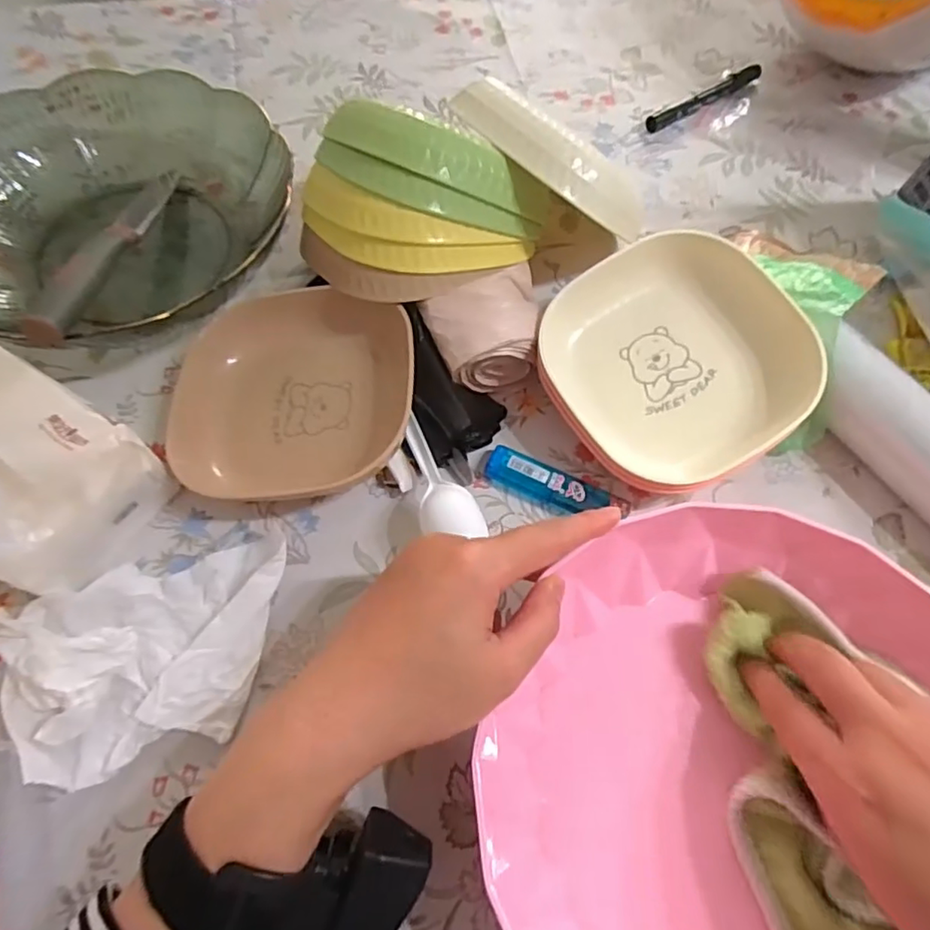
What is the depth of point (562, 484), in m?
0.345
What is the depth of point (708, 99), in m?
0.517
